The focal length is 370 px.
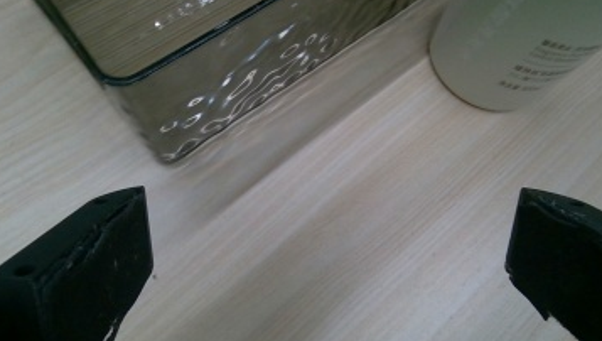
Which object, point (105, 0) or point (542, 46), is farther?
point (105, 0)

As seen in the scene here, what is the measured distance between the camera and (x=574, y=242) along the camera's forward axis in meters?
0.072

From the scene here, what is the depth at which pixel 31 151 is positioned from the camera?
189 mm

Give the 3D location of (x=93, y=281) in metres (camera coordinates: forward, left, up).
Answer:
(0.067, 0.039, -0.021)

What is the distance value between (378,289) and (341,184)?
0.057 meters

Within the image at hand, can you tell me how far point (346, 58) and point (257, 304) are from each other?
0.154 m

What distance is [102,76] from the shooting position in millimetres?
127

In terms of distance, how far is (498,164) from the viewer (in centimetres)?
21.5

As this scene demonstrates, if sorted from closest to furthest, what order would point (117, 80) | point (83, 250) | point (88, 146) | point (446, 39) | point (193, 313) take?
point (83, 250) < point (117, 80) < point (193, 313) < point (88, 146) < point (446, 39)

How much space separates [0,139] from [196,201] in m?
0.109

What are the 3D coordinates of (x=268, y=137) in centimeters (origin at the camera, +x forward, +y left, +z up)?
(20.6, 1.8, 1.8)

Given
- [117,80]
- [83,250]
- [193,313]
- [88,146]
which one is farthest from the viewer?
[88,146]

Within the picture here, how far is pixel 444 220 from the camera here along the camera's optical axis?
0.199m

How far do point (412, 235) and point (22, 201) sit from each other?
0.200 metres

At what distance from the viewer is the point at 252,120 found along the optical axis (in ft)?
0.685

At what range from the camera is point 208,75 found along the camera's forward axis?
0.151 meters

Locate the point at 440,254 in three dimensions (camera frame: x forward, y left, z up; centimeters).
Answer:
(19.2, -7.3, -4.4)

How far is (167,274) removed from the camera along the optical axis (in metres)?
0.175

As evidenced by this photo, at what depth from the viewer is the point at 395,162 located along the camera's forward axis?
0.684 ft

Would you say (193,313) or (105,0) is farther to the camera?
(105,0)

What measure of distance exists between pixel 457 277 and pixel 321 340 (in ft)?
0.255

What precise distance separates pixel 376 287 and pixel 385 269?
0.034 feet
